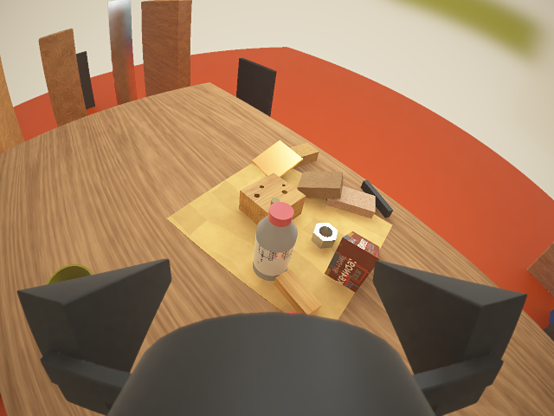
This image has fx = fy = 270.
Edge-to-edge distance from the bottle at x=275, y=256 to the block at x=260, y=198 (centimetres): 3.3
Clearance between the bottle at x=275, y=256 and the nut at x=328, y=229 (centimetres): 6.3
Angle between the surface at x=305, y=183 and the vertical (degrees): 71
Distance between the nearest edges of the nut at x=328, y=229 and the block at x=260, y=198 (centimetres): 4.3
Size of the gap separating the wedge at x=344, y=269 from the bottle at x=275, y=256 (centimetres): 5.9
